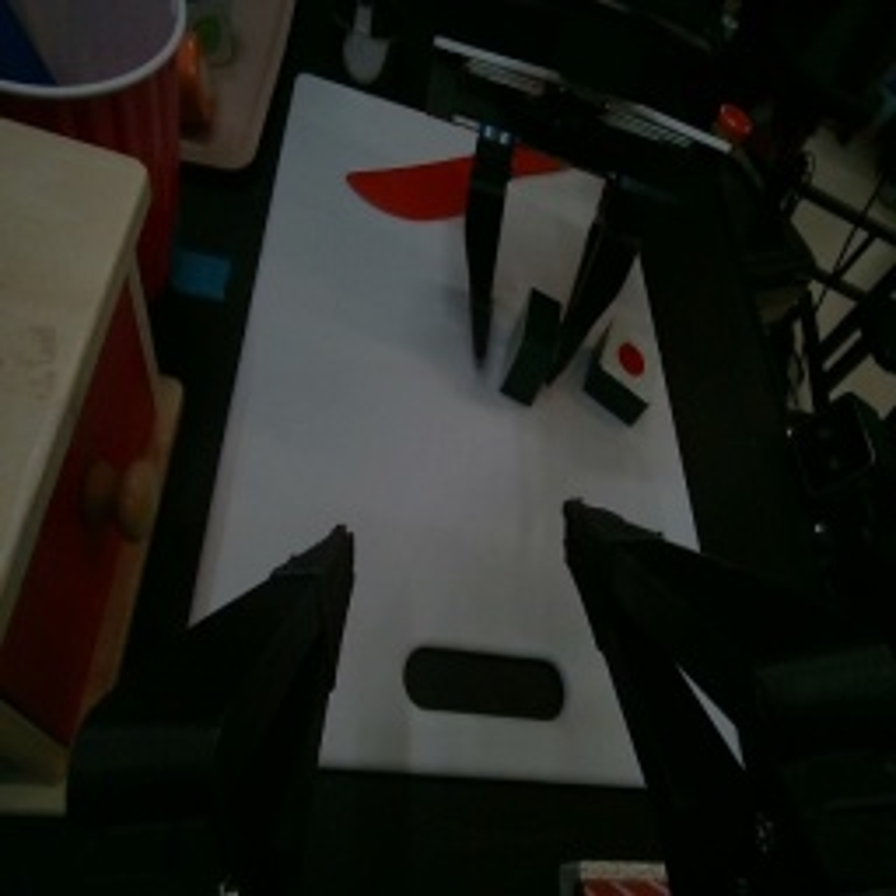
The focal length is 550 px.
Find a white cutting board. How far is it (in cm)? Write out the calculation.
Location: (362, 404)
Endpoints: (232, 404), (685, 494)
Size in pixels = √((685 - 232)² + (494 - 404)²) = 462 px
Real size ≈ 28.0 cm
Distance from the camera = focal length · real size / size in pixels = 550 · 28.0 / 462 = 33.3 cm
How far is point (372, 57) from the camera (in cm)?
43.0
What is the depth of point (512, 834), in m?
0.247
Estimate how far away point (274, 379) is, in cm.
30.7
